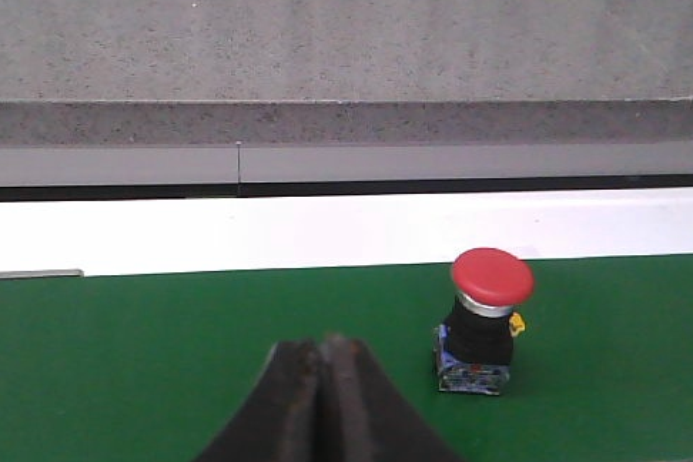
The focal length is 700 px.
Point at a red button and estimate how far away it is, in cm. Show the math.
Location: (489, 275)
Edges: (452, 277), (532, 277)
Span in pixels = 532 - 452 = 80 px
Real span ≈ 3.8 cm
Depth = focal length × real span / span in pixels = 700 × 3.8 / 80 = 33.2 cm
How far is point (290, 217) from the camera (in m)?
0.580
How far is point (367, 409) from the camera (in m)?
0.091
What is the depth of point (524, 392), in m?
0.368
